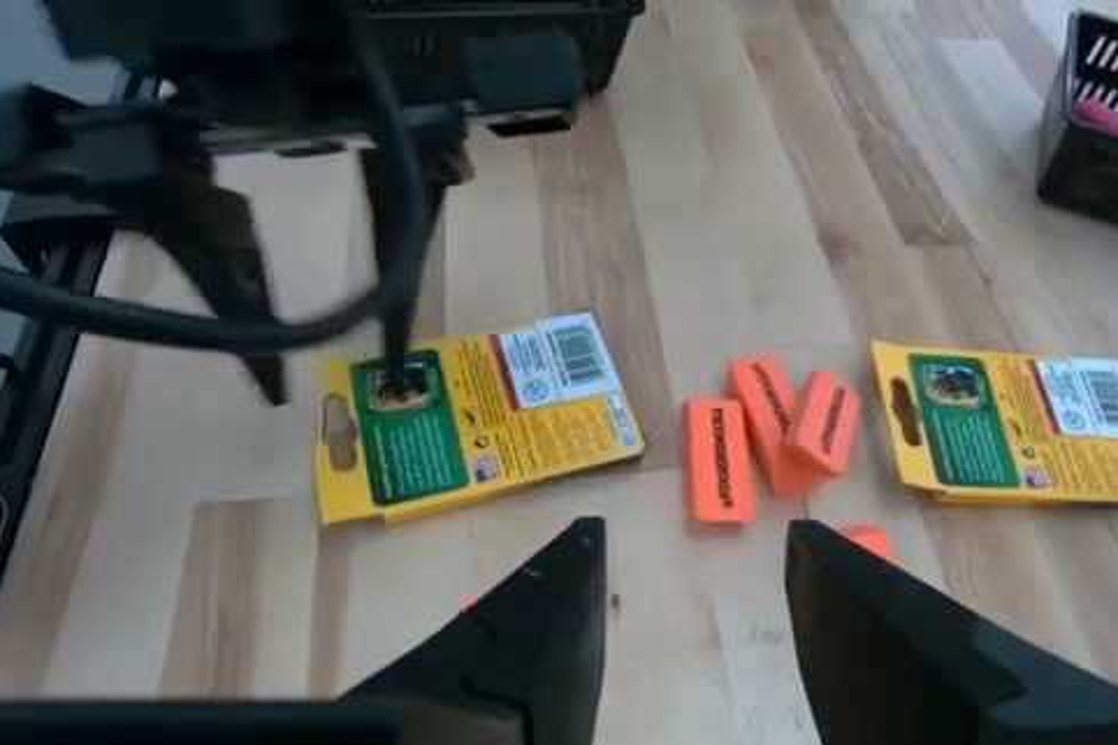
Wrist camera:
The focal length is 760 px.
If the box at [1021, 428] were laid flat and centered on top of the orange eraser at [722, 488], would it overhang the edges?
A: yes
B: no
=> A
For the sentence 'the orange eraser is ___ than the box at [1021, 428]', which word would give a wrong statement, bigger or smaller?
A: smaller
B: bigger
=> B
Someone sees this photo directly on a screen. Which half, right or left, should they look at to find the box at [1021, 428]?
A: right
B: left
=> A
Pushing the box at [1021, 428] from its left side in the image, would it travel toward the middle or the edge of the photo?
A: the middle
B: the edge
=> B
